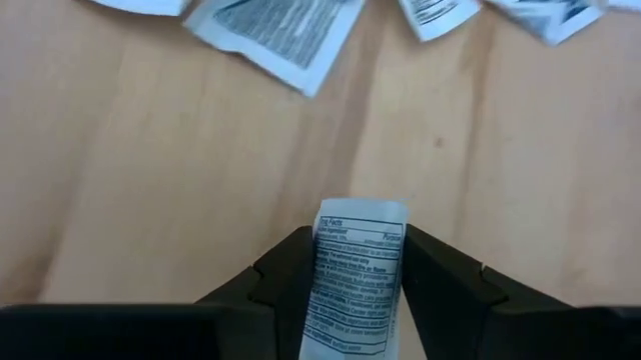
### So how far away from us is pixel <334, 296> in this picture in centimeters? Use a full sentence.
Pixel <334, 296> appears at a camera distance of 9.2 cm.

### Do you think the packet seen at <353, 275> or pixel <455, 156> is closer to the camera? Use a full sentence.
Of the packet seen at <353, 275> and pixel <455, 156>, nearest the camera position is the packet seen at <353, 275>.

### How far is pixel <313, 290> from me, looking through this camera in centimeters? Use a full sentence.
The camera is separated from pixel <313, 290> by 9.6 cm.

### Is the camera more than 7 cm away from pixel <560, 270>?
yes

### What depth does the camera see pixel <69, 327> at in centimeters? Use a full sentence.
The estimated depth of pixel <69, 327> from the camera is 3.6 cm.

